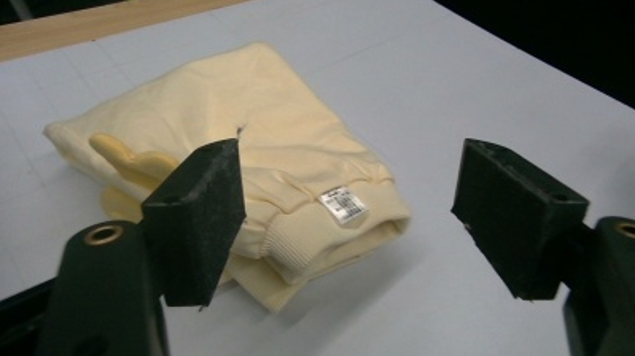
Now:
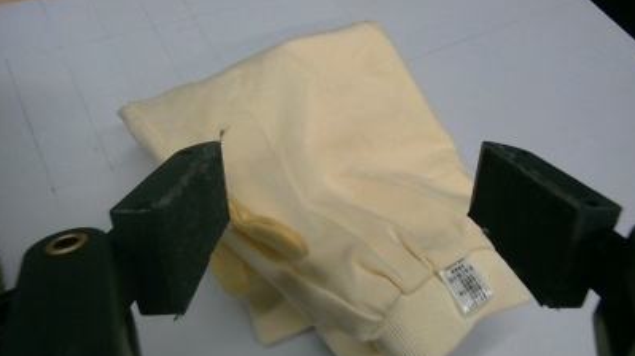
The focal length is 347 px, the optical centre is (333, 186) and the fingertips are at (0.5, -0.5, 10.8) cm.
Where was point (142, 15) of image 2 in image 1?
[71, 69]
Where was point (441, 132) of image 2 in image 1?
[327, 112]
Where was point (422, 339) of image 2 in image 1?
[300, 240]
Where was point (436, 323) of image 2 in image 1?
[314, 230]
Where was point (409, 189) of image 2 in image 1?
[297, 150]
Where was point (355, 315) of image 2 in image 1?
[244, 229]
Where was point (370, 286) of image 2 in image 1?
[253, 208]
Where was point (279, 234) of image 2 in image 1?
[159, 159]
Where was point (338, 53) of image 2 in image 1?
[232, 65]
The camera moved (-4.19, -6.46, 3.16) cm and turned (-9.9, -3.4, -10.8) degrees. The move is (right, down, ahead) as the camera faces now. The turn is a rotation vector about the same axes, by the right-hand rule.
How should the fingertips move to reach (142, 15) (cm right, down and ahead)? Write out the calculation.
Same point in image 1: (71, 69)
Lens distortion: small
With the camera's turn undone = (71, 69) rotated by (9.9, 3.4, 10.8) degrees = (114, -45)
Disparity in y = -45 − 15 = -60 px
Pixels from centre = -45 − 186 = -231 px
Depth = (focal length × move down − pixels from centre × move ahead) ÷ disparity = (347 × (-6.46) − (-231) × 3.16) ÷ (-60) = (-2241.62 − (-729.96)) ÷ (-60) = -1511.66 ÷ (-60) = 25.2 cm
Right of the camera ≈ -14.0 cm
Down from the camera ≈ -12.6 cm
From the fingertips = (right, down, depth) − fingertips = (-14.0, -12.6, 25.2) − (0.5, -0.5, 10.8) = (-14.5, -12.1, 14.4) cm
Between the fingers? no
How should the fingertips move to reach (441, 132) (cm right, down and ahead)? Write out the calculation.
Same point in image 1: (327, 112)
Lens distortion: small
With the camera's turn undone = (327, 112) rotated by (9.9, 3.4, 10.8) degrees = (368, 49)
Disparity in y = 49 − 132 = -83 px
Pixels from centre = 49 − 186 = -137 px
Depth = (focal length × move down − pixels from centre × move ahead) ÷ disparity = (347 × (-6.46) − (-137) × 3.16) ÷ (-83) = (-2241.62 − (-432.92)) ÷ (-83) = -1808.7 ÷ (-83) = 21.8 cm
Right of the camera = (x − centre x) × depth ÷ focal length = (441 − 333) × 21.8 ÷ 347 = 6.8 cm
Down from the camera = (y − centre y) × depth ÷ focal length = (132 − 186) × 21.8 ÷ 347 = -3.4 cm
From the fingertips = (right, down, depth) − fingertips = (6.8, -3.4, 21.8) − (0.5, -0.5, 10.8) = (6.3, -2.9, 11.0) cm
Between the fingers? no
